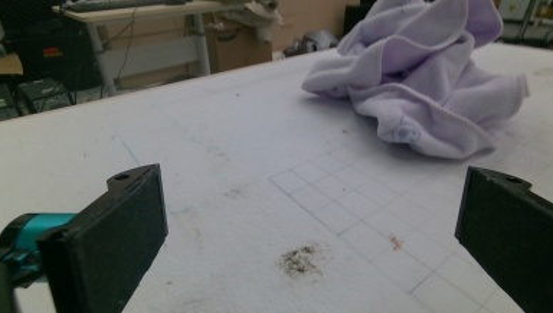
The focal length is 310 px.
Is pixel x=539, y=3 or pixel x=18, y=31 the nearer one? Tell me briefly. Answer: Pixel x=18, y=31 is nearer.
